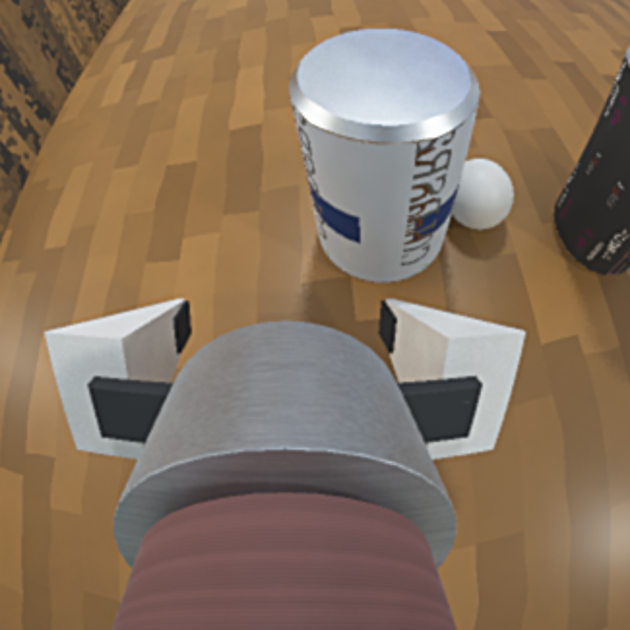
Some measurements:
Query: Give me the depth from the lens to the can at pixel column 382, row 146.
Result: Roughly 116 mm.
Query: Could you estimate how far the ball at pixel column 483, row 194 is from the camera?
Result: 185 mm or so.
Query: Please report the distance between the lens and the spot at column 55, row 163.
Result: It's about 291 mm away.
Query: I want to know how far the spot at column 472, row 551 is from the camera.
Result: The camera is 157 mm from the spot at column 472, row 551.
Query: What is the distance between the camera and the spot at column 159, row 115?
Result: The spot at column 159, row 115 sits about 293 mm away.
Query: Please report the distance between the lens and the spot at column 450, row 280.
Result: The spot at column 450, row 280 sits about 209 mm away.
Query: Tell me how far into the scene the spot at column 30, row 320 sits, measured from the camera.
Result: The spot at column 30, row 320 sits about 229 mm away.
